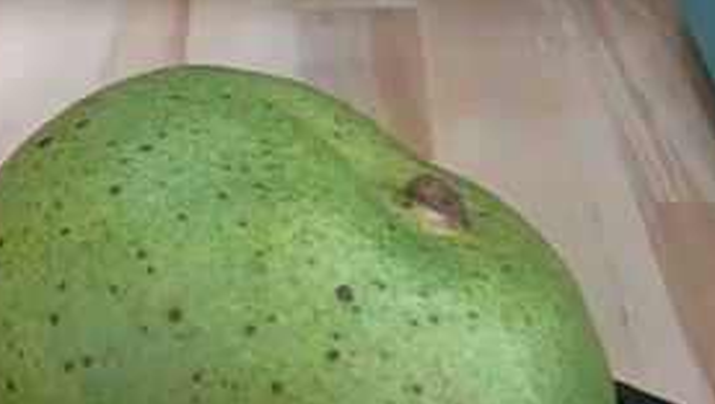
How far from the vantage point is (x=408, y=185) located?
96mm

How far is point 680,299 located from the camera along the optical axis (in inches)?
7.32

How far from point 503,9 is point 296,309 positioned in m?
0.205

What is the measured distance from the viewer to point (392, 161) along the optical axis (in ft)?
0.326

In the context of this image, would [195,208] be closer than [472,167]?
Yes

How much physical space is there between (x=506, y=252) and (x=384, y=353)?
22mm

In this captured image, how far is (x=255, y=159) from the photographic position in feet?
0.286

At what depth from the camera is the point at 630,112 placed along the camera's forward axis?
233 mm

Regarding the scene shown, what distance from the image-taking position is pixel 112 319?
78 mm

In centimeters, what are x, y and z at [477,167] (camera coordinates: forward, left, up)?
(21.4, -2.8, 0.8)

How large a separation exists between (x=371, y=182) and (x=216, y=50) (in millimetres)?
164

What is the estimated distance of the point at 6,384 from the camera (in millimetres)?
80

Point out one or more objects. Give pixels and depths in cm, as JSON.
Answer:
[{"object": "green speckled pear", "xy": [273, 371], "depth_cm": 7.7}]

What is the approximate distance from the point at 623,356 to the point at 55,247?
0.413 ft

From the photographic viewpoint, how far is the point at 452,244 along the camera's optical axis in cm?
9.1

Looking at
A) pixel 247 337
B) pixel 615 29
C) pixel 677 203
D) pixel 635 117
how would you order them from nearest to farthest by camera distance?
pixel 247 337 < pixel 677 203 < pixel 635 117 < pixel 615 29

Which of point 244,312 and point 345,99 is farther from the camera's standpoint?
point 345,99

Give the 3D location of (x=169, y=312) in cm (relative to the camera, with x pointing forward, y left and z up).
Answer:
(7.8, 1.8, -1.0)
